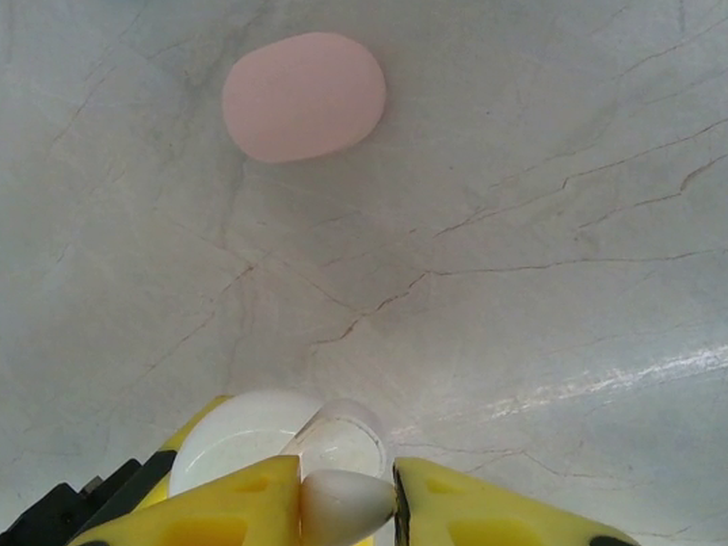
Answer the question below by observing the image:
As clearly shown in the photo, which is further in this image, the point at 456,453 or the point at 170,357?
the point at 170,357

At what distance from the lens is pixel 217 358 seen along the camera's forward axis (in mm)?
271

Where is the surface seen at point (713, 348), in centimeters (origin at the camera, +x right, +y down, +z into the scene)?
(11.9, 2.6, 18.6)

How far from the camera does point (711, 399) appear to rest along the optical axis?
0.191 metres

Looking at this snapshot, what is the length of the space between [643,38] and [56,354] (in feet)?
1.110

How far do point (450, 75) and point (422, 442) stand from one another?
15.5cm

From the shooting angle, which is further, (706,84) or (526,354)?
(526,354)

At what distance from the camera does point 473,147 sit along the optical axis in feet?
0.635

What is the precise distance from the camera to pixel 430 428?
0.237m

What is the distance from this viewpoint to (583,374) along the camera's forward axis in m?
0.205

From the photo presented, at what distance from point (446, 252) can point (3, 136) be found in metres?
0.245

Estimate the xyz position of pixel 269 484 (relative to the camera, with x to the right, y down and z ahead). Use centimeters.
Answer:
(-1.4, 3.2, 7.8)

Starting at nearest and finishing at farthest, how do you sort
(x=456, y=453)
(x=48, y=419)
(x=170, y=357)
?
(x=456, y=453) < (x=170, y=357) < (x=48, y=419)

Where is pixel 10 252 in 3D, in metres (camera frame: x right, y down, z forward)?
(-0.211, -0.012, 0.306)

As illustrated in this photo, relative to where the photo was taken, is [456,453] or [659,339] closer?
[659,339]

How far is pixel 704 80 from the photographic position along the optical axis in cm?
16.4

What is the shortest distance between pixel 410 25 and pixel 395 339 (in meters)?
0.123

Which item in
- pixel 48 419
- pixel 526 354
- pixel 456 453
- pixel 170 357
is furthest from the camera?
pixel 48 419

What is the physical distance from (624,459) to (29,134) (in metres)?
0.318

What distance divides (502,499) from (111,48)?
9.75 inches

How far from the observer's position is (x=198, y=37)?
0.218m

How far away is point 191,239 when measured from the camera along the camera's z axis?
9.94 inches

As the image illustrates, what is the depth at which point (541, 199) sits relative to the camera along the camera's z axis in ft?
0.626
